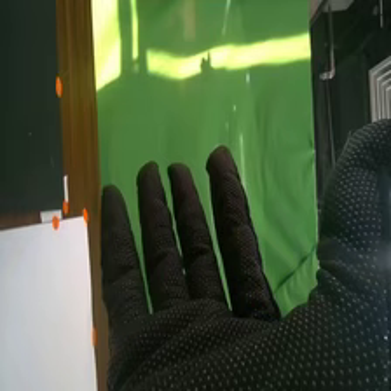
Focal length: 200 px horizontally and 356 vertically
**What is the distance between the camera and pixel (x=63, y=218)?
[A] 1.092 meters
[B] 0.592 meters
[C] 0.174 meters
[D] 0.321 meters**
D

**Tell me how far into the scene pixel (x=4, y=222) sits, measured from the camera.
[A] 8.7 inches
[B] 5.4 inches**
A

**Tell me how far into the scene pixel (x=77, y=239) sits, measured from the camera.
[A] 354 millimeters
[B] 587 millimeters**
A

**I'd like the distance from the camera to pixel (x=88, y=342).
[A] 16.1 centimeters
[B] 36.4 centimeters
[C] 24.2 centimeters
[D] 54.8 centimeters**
B

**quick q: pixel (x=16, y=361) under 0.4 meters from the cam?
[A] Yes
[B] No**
A

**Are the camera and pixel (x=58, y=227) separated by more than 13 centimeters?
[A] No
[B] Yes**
B

